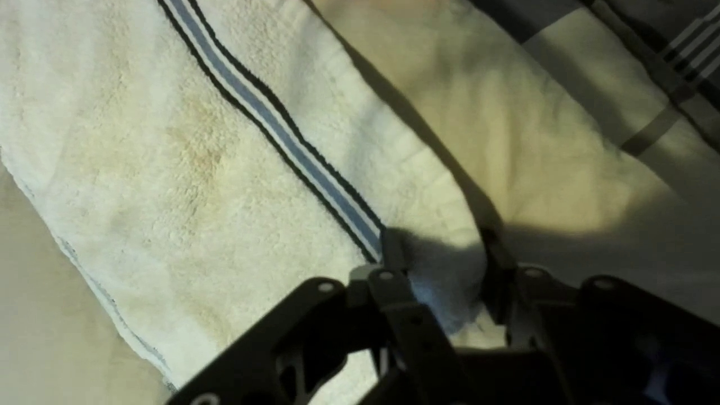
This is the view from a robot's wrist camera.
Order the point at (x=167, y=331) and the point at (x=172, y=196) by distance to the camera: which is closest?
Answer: the point at (x=172, y=196)
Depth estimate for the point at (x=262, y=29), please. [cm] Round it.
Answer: 17 cm
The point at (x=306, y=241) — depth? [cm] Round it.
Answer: 19 cm
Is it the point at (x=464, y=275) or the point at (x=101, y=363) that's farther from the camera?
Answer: the point at (x=101, y=363)
